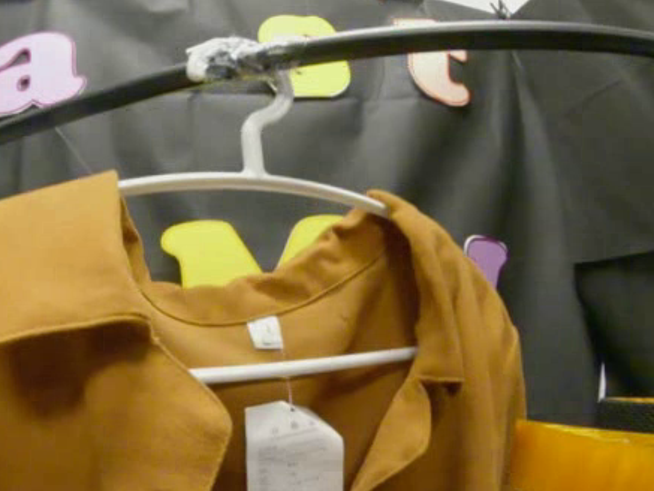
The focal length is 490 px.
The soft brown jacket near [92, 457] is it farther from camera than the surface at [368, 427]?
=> No.
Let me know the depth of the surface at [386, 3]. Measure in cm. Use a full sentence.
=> From the viewpoint of this photo, the surface at [386, 3] is 95cm away.
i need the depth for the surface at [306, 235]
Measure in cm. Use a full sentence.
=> The range from the camera to the surface at [306, 235] is 76cm.
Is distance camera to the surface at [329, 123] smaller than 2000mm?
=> Yes.
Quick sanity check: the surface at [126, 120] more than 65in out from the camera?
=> No.
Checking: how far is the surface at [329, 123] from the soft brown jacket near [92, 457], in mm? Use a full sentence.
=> The Euclidean distance from the surface at [329, 123] to the soft brown jacket near [92, 457] measures 778mm.
